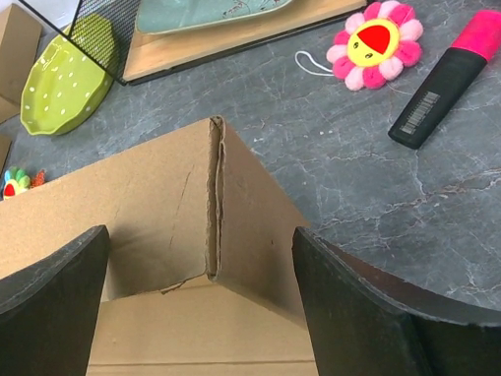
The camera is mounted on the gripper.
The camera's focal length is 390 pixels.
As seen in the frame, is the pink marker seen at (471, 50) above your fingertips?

Yes.

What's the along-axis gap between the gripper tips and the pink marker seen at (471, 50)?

I'd say 15.0 centimeters.

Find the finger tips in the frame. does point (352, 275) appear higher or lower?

Point (352, 275) is lower in the frame.

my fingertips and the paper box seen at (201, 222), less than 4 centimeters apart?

yes

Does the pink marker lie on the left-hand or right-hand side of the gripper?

For the pink marker, it's right.

